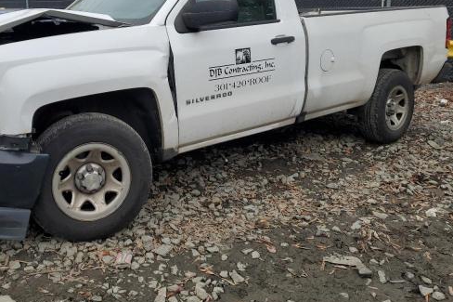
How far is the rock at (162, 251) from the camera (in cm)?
327.7
